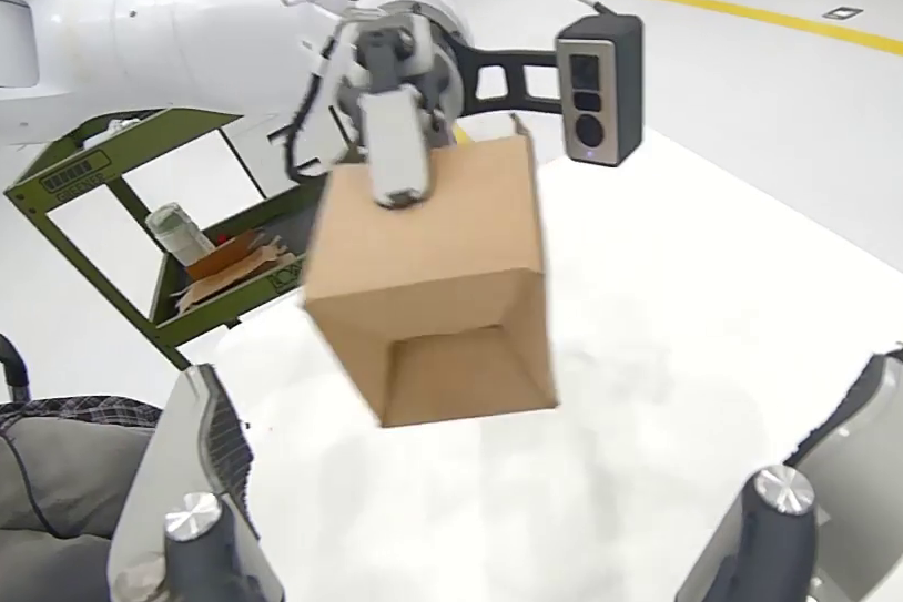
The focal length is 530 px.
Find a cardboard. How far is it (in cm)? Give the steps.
Position in the image: (426, 298)
Edges: (304, 297), (544, 270)
Apparent span = √((544 - 304)² + (297 - 270)²) = 242 px
Real span ≈ 7.8 cm
Depth = focal length · real span / apparent span = 530 · 7.8 / 242 = 17.1 cm
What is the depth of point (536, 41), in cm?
233.8
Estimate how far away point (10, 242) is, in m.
2.687
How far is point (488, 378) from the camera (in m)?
0.215
